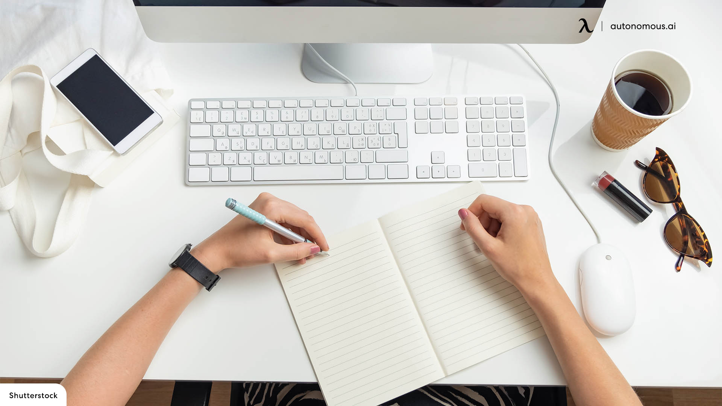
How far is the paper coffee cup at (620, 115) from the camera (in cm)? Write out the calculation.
Edge pixels: (591, 133), (683, 67)
Real span parallel to the image plane ≈ 16.3 cm
Span in the image = sqrt((683 - 591)^2 + (133 - 67)^2) = 113 px
Focal length ≈ 440 px
Depth = focal length * real span / span in the image = 440 * 16.3 / 113 = 63.5 cm
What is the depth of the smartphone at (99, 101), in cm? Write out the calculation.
Edge pixels: (70, 62), (143, 139)
Real span parallel to the image plane ≈ 16.2 cm
Span in the image = sqrt((143 - 70)^2 + (139 - 62)^2) = 106 px
Depth = focal length * real span / span in the image = 440 * 16.2 / 106 = 67.2 cm
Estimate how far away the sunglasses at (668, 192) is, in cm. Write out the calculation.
Edge pixels: (659, 148), (708, 266)
Real span parallel to the image plane ≈ 19.8 cm
Span in the image = sqrt((708 - 659)^2 + (266 - 148)^2) = 128 px
Depth = focal length * real span / span in the image = 440 * 19.8 / 128 = 68.1 cm
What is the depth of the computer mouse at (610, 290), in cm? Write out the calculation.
Edge pixels: (602, 243), (612, 336)
Real span parallel to the image plane ≈ 13.3 cm
Span in the image = sqrt((612 - 602)^2 + (336 - 243)^2) = 94 px
Depth = focal length * real span / span in the image = 440 * 13.3 / 94 = 62.3 cm
